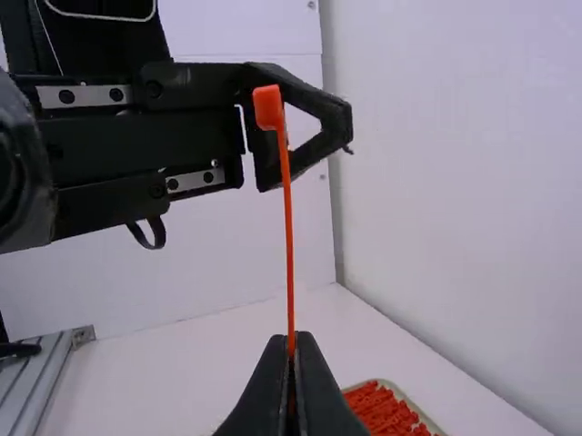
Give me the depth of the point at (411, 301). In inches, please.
About 29.6 inches.

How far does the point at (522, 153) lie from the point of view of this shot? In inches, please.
About 19.0 inches.

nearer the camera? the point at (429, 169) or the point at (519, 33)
The point at (519, 33).

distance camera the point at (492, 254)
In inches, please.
About 21.7 inches.

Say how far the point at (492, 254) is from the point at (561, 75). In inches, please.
About 10.2 inches.

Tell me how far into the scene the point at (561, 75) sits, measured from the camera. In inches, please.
About 16.7 inches.

